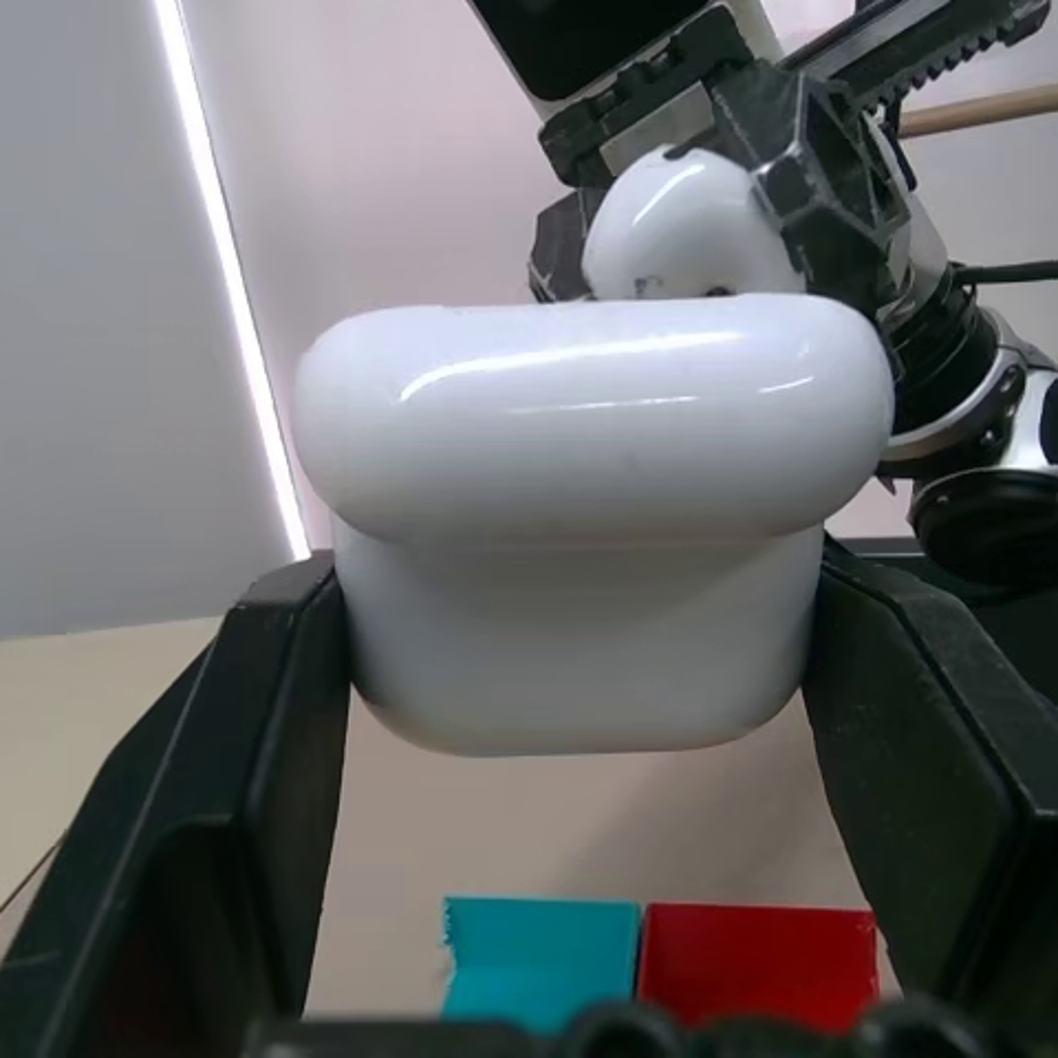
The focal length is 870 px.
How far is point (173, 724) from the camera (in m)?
0.066
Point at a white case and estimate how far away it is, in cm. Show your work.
Position in the image: (596, 519)
Edge pixels: (333, 536), (824, 519)
Span in pixels = sqrt((824 - 333)^2 + (536 - 519)^2) = 491 px
Physical span: about 4.5 cm
Depth = focal length * physical span / span in pixels = 870 * 4.5 / 491 = 8.0 cm
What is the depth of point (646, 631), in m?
0.087
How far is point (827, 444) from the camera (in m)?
0.070
